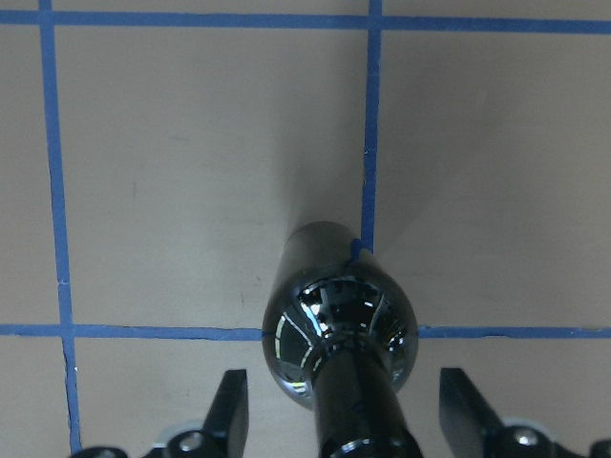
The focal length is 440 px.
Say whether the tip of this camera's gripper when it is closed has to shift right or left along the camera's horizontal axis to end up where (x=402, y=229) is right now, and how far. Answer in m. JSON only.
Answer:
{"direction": "right", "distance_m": 0.062}

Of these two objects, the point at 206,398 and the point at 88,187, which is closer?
the point at 88,187

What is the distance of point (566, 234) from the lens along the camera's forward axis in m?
0.35

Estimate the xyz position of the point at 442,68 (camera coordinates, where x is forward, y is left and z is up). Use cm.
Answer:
(33.2, -10.0, 12.0)

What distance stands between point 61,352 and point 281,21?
0.31m

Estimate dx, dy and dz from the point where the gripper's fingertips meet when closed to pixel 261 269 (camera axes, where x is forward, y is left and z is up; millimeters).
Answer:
(192, 51, 25)

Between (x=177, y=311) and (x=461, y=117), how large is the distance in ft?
0.89

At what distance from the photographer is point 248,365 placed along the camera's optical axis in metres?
0.36

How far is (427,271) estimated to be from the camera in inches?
14.01

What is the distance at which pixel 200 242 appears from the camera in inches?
13.72

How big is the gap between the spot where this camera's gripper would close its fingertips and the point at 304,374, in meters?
0.03

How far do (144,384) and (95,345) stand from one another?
50mm

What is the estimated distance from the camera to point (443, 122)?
1.109 ft

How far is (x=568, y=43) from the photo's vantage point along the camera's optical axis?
0.33 metres

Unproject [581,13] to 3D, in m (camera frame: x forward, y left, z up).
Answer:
(0.328, -0.204, 0.160)

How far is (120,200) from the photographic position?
0.34m

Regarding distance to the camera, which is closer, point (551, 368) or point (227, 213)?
point (227, 213)

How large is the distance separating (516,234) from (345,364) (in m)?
0.25

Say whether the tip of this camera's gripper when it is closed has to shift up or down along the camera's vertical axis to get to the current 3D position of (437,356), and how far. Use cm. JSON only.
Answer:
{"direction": "down", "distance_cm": 4.8}

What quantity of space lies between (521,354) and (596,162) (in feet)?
0.54

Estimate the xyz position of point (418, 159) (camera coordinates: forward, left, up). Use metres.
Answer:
(0.342, -0.084, 0.053)

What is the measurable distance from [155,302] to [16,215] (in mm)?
126

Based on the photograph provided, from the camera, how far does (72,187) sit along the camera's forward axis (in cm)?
34.0

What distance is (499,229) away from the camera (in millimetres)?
352
